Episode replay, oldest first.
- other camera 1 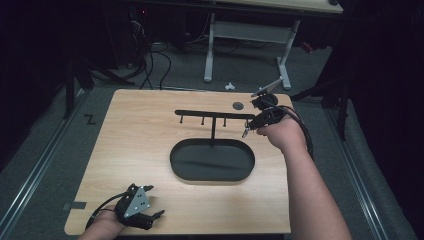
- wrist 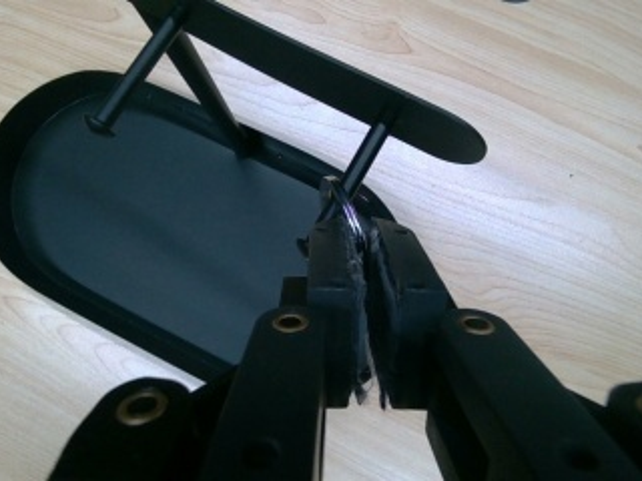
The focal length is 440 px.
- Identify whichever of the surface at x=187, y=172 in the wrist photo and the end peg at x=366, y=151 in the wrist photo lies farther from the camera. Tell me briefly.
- The surface at x=187, y=172 in the wrist photo is further.
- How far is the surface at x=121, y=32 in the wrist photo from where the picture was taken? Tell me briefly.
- 331 millimetres from the camera.
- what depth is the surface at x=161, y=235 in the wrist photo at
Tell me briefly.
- Estimated at 305 millimetres.
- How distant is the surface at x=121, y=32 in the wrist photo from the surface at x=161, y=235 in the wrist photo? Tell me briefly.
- Close to 162 millimetres.
